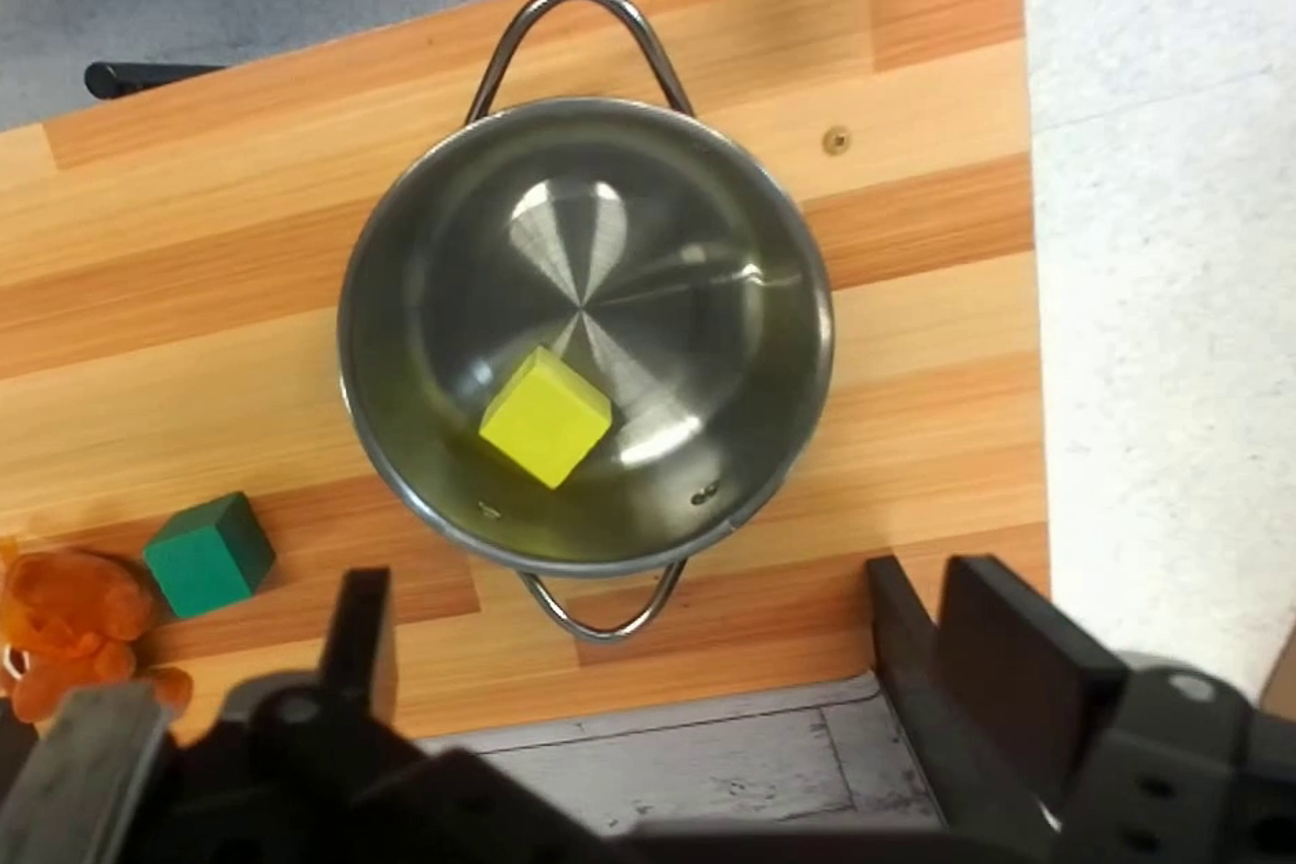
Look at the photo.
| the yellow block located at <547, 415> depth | 296 millimetres. |
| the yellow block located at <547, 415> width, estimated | 32 millimetres. |
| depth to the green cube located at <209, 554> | 329 millimetres. |
